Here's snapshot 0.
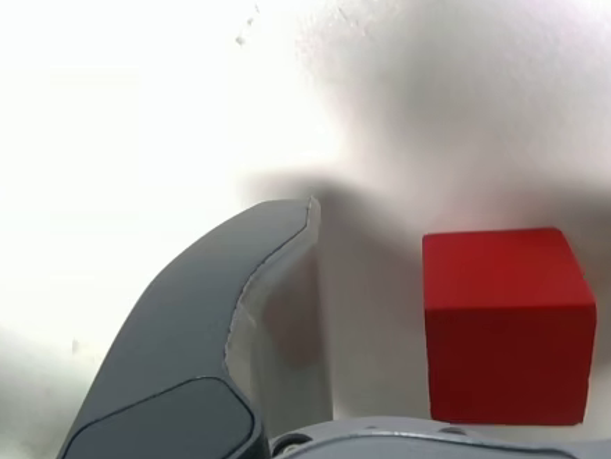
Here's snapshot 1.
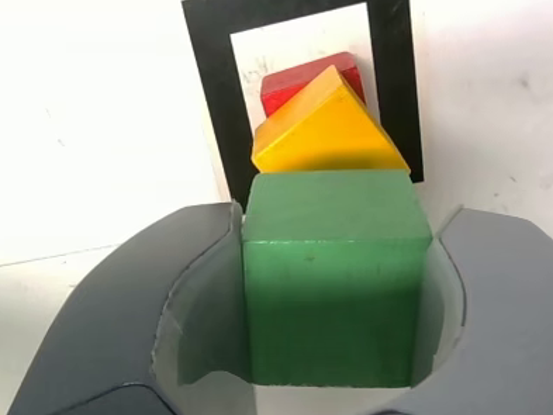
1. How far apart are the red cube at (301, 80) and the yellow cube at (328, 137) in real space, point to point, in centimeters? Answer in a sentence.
The distance of the red cube at (301, 80) from the yellow cube at (328, 137) is about 4.8 centimetres.
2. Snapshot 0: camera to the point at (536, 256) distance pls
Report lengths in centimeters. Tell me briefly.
The depth of the point at (536, 256) is 14.6 centimetres.
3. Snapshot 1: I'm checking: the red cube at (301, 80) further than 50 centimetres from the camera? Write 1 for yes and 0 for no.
0
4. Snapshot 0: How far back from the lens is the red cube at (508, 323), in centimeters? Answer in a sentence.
The distance from the camera to the red cube at (508, 323) is 12.9 centimetres.
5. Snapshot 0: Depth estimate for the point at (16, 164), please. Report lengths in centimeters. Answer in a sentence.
Seen from the camera, the point at (16, 164) lies at a depth of 18.0 centimetres.
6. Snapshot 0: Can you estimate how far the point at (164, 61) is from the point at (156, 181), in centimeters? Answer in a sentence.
The point at (156, 181) and the point at (164, 61) sit about 3.8 centimetres from each other.
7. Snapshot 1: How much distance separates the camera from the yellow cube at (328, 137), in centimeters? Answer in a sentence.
In camera coordinates, the yellow cube at (328, 137) has a depth of 19.1 centimetres.
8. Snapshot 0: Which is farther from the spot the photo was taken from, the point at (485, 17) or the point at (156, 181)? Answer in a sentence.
When the point at (485, 17) and the point at (156, 181) are compared by camera distance, the farther is the point at (156, 181).
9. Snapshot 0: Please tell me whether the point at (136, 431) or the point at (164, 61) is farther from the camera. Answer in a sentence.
Of the point at (136, 431) and the point at (164, 61), the one with the larger depth is the point at (164, 61).
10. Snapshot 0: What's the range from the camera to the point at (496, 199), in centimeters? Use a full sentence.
The distance between the camera and the point at (496, 199) comes out to 15.8 centimetres.
